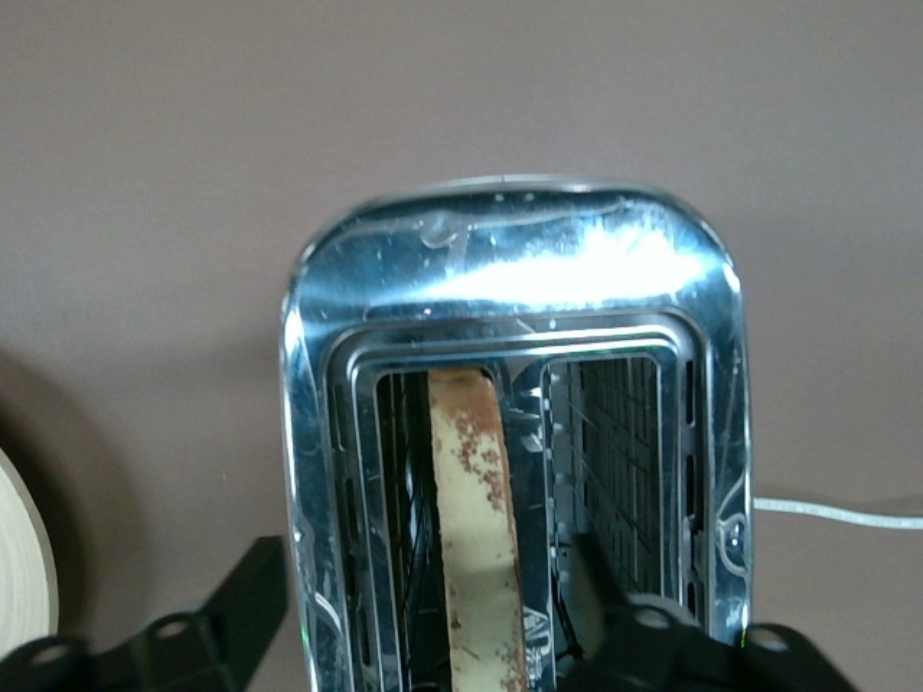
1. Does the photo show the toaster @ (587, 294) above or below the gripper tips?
Above
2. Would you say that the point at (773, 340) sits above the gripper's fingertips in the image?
Yes
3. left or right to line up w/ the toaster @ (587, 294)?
Right
